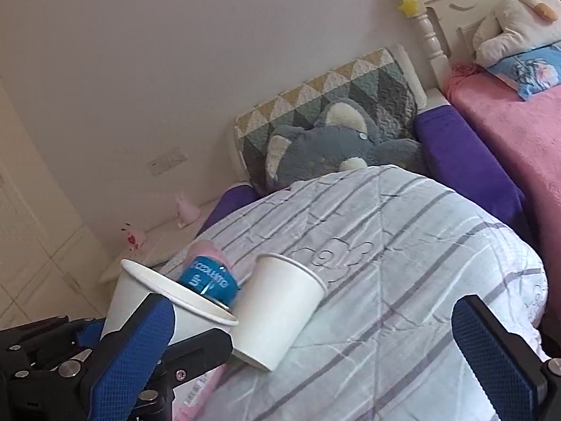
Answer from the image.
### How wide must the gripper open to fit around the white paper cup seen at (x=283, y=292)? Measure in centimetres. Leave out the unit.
6.3

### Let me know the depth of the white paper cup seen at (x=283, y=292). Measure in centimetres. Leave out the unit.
26.6

